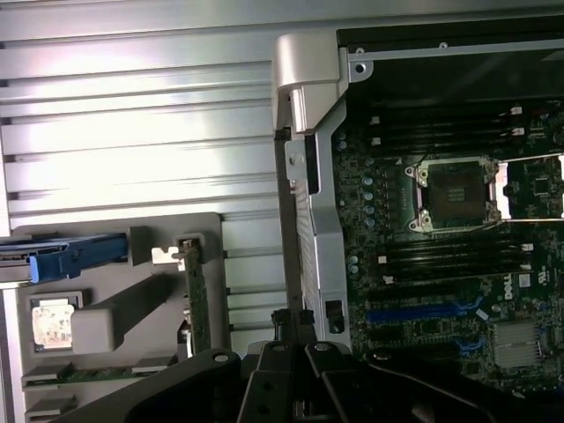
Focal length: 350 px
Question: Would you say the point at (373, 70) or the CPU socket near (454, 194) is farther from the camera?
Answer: The CPU socket near (454, 194)

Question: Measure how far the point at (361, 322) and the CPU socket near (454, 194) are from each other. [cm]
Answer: Roughly 16.3 cm

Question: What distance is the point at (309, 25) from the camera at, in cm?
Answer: Roughly 36.4 cm

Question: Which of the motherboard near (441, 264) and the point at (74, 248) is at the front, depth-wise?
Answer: The point at (74, 248)

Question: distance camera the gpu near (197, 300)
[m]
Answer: Roughly 0.310 m

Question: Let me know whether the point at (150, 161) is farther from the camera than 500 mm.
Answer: No

